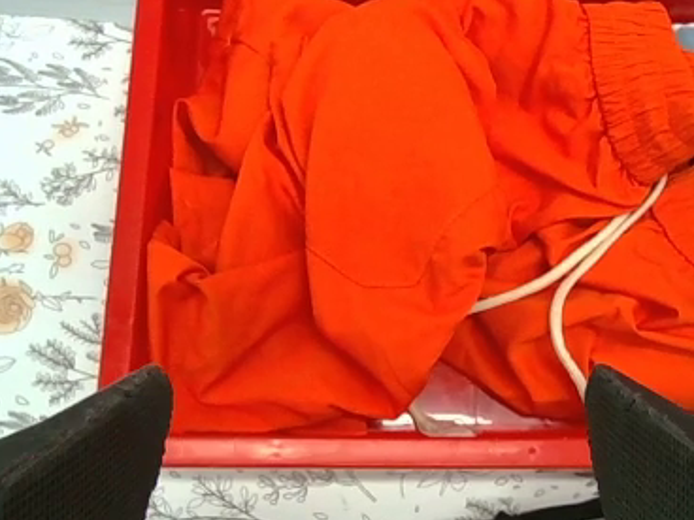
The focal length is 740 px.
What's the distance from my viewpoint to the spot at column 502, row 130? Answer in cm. 40.6 cm
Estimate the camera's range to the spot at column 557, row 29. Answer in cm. 39.1 cm
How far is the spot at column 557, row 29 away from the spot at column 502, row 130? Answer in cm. 6.0 cm
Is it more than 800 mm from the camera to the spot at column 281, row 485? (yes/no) no
